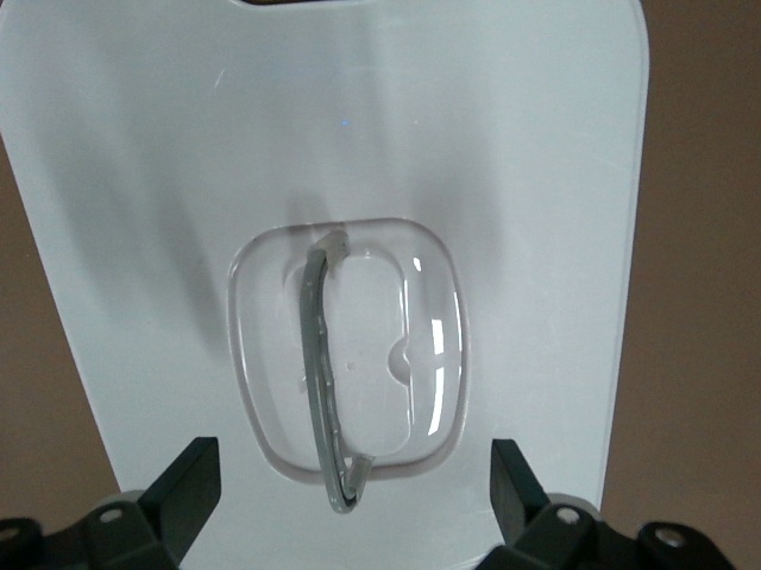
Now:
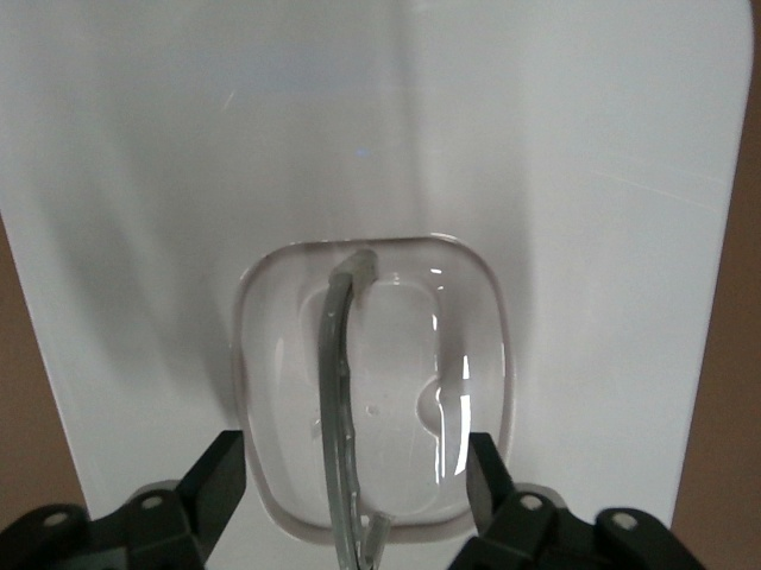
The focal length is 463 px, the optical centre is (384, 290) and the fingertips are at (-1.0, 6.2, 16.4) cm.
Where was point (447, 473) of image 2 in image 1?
[417, 419]
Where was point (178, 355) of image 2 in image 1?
[179, 315]
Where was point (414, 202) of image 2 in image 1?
[380, 185]
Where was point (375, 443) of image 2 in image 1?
[353, 394]
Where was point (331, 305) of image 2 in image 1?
[308, 277]
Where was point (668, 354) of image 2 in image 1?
[595, 308]
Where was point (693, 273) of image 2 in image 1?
[612, 239]
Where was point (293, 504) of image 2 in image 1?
[286, 451]
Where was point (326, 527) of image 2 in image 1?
[316, 471]
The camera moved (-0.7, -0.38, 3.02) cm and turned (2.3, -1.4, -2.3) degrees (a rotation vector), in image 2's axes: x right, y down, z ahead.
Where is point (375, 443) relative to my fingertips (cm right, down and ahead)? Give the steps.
In image 1: (353, 394)
Lens distortion: small
With the camera's turn undone = (353, 394) rotated by (-2.3, 1.4, 2.3) degrees = (360, 412)
Disparity in y = 412 - 443 = -31 px
Pixels from centre = 412 - 290 = 122 px
Depth = (focal length · move down - pixels from centre · move ahead) / disparity = (463 · (-0.38) - 122 · 3.02) / (-31) = (-175.94 - 368.44) / (-31) = -544.38 / (-31) = 17.6 cm
Right of the camera = (x - centre x) · depth / focal length = (375 - 384) · 17.6 / 463 = -0.3 cm
Down from the camera = (y - centre y) · depth / focal length = (443 - 290) · 17.6 / 463 = 5.8 cm
From the fingertips = (right, down, depth) - fingertips = (-0.3, 5.8, 17.6) - (-1.0, 6.2, 16.4) = (0.7, -0.4, 1.2) cm
Between the fingers? maybe
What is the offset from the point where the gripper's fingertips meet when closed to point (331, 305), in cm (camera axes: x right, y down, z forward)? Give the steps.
In image 1: (308, 277)
Lens distortion: small, but the parallax is too slight for a reliable depth
Depth by eye ≈ 15.8 cm
Right of the camera = (x - centre x) · depth / focal length = (331 - 384) · 15.8 / 463 = -1.8 cm
Down from the camera = (y - centre y) · depth / focal length = (305 - 290) · 15.8 / 463 = 0.5 cm
From the fingertips = (right, down, depth) - fingertips = (-1.8, 0.5, 15.8) - (-1.0, 6.2, 16.4) = (-0.8, -5.7, -0.6) cm
Between the fingers? no
